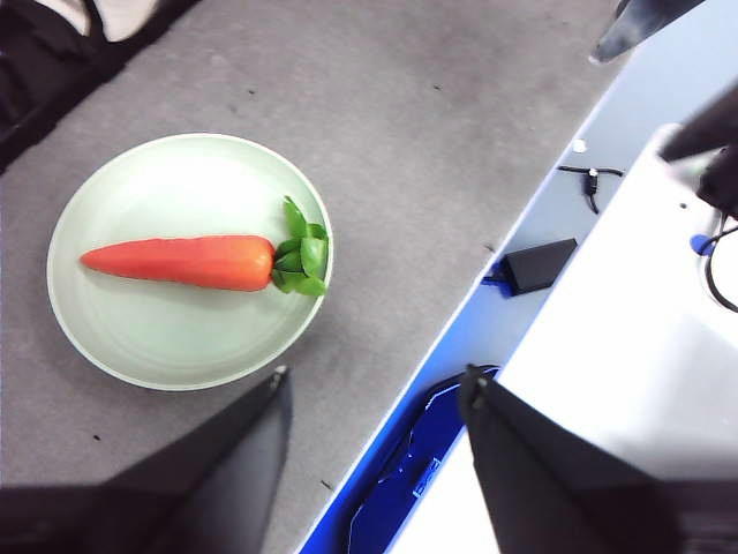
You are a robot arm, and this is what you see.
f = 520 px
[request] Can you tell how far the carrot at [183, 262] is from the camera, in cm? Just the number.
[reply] 37.2
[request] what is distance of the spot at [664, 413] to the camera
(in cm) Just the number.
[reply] 39.4
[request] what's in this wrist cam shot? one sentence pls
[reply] An orange-red carrot with a green top lies on a pale round plate on a grey surface, with dark gripper fingers at the bottom and a blue and white area with cables on the right.
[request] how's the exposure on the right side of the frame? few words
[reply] Very bright, partly overexposed
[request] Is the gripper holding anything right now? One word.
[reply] No
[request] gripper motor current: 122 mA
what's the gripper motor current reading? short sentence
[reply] The gripper motor current is 122 mA.
